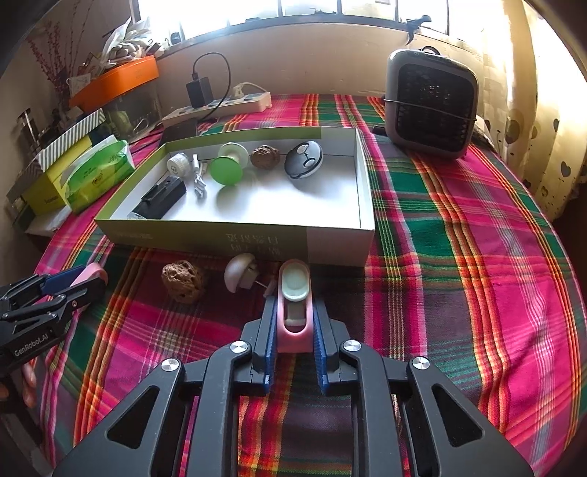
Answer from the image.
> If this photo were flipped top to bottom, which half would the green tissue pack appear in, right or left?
Left
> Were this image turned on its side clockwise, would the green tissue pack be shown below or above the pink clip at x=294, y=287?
Above
